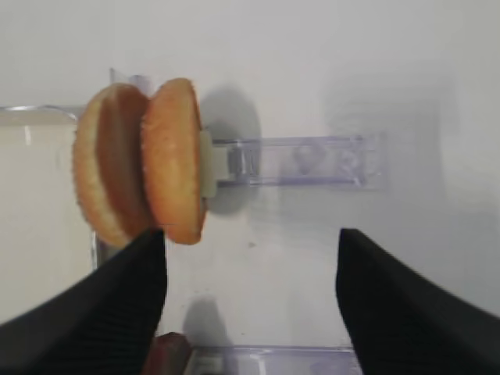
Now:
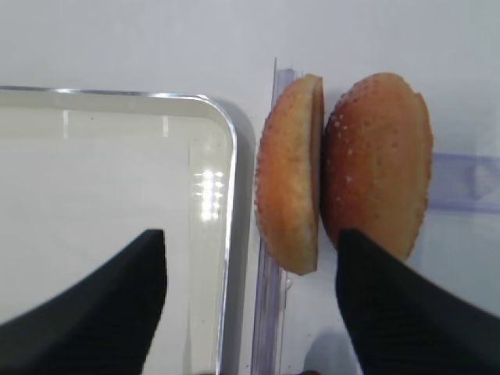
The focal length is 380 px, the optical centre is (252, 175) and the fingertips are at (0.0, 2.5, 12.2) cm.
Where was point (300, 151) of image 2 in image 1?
[88, 150]
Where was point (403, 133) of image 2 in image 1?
[171, 129]
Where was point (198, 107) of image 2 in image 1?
[53, 115]
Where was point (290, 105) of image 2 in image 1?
[86, 112]
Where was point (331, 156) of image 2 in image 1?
[140, 150]
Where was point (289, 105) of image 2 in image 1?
[86, 112]
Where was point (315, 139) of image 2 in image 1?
[115, 138]
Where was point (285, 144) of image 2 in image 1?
[79, 145]
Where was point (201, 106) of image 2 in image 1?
[56, 114]
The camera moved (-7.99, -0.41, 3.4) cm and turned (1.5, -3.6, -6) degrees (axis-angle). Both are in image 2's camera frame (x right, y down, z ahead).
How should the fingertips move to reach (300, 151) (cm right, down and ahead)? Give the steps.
Match in image 1: (88, 150)
Lens distortion: small
With the camera's turn undone = (88, 150) rotated by (-1.5, 3.6, 6) degrees = (119, 145)
Shift in x = 119 − 300 = -181 px
Pixels from centre = 119 − 252 = -133 px
Depth = (focal length × move right − pixels from centre × move ahead) ÷ shift = (380 × (-7.99) − (-133) × 3.4) ÷ (-181) = (-3036.2 − (-452.2)) ÷ (-181) = -2584 ÷ (-181) = 14.3 cm
Right of the camera = (x − centre x) × depth ÷ focal length = (300 − 252) × 14.3 ÷ 380 = 1.8 cm
Down from the camera = (y − centre y) × depth ÷ focal length = (151 − 175) × 14.3 ÷ 380 = -0.9 cm
From the fingertips = (right, down, depth) − fingertips = (1.8, -0.9, 14.3) − (0.0, 2.5, 12.2) = (1.8, -3.4, 2.1) cm
Is that point where the fingertips would close? no
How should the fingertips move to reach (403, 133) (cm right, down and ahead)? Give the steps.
Match in image 1: (171, 129)
Lens distortion: small
With the camera's turn undone = (171, 129) rotated by (-1.5, 3.6, 6) degrees = (200, 133)
Shift in x = 200 − 403 = -203 px
Pixels from centre = 200 − 252 = -52 px
Depth = (focal length × move right − pixels from centre × move ahead) ÷ shift = (380 × (-7.99) − (-52) × 3.4) ÷ (-203) = (-3036.2 − (-176.8)) ÷ (-203) = -2859.4 ÷ (-203) = 14.1 cm
Right of the camera = (x − centre x) × depth ÷ focal length = (403 − 252) × 14.1 ÷ 380 = 5.6 cm
Down from the camera = (y − centre y) × depth ÷ focal length = (133 − 175) × 14.1 ÷ 380 = -1.6 cm
From the fingertips = (right, down, depth) − fingertips = (5.6, -1.6, 14.1) − (0.0, 2.5, 12.2) = (5.6, -4.1, 1.9) cm
Is that point where the fingertips would close? no
